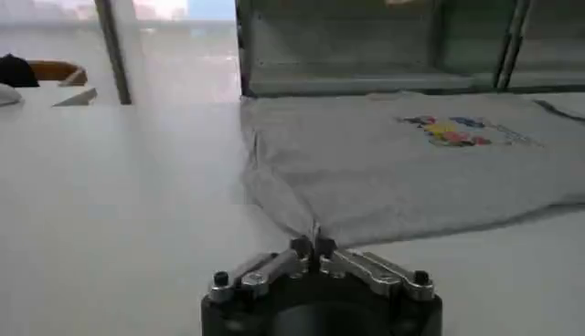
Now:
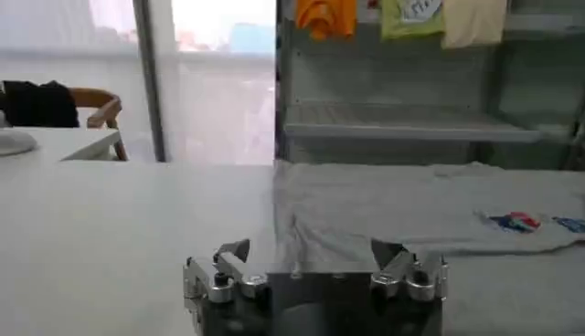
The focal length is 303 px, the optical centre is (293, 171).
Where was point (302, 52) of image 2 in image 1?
[262, 15]
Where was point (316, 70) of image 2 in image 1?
[277, 33]
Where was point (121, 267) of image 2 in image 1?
[128, 156]
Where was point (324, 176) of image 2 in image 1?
[281, 105]
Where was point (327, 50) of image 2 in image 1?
[286, 13]
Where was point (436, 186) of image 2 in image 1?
[369, 106]
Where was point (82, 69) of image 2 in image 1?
[38, 42]
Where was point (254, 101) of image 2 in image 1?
[220, 68]
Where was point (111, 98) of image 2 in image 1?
[76, 68]
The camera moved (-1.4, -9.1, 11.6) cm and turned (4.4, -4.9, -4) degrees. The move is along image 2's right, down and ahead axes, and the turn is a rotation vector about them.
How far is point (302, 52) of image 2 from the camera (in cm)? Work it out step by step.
Same point in image 1: (262, 15)
Lens distortion: small
Corrected for the turn = (262, 15) rotated by (-4.4, 4.9, 4) degrees = (298, 43)
Disparity in y = 43 - 52 = -9 px, too small to triangulate
Estimated depth: about 129.5 cm
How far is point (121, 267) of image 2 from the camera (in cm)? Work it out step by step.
Same point in image 1: (128, 156)
Lens distortion: small
Corrected for the turn = (128, 156) rotated by (-4.4, 4.9, 4) degrees = (161, 169)
Disparity in y = 169 - 267 = -98 px
Pixels from centre = 169 - 171 = -2 px
Depth = (focal length * move down - pixels from centre * move ahead) / disparity = (303 * (-9.1) - (-2) * 11.6) / (-98) = (-2757.3 - (-23.2)) / (-98) = -2734.1 / (-98) = 27.9 cm
